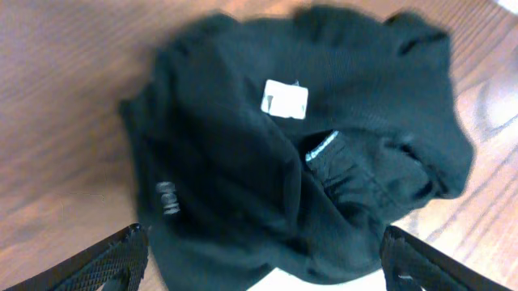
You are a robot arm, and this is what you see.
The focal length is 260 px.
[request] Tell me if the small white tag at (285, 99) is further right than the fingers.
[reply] Yes
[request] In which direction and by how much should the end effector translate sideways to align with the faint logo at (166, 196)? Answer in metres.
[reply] 0.056 metres left
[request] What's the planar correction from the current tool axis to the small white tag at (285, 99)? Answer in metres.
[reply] 0.017 metres right; 0.021 metres up
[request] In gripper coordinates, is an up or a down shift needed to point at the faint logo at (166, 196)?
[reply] Down
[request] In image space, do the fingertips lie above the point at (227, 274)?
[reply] Yes
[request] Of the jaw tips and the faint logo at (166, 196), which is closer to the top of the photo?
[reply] The faint logo at (166, 196)
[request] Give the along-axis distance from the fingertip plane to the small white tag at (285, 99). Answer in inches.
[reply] About 4.3 inches
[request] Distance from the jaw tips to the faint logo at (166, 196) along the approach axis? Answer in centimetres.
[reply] About 5.6 centimetres
